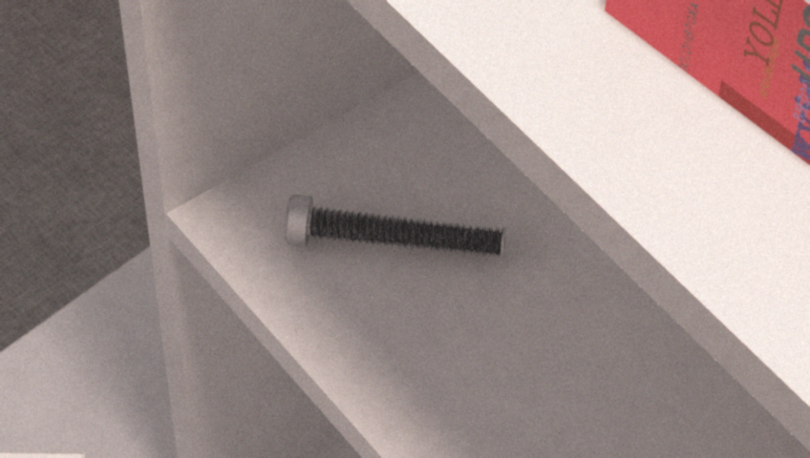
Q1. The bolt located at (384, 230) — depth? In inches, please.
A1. about 25.3 inches

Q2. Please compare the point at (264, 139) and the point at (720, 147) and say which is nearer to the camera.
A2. the point at (720, 147)

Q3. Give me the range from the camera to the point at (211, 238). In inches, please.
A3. about 25.8 inches

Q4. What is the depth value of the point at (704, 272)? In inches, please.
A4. about 16.5 inches

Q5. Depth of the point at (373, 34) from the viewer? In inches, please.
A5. about 26.3 inches

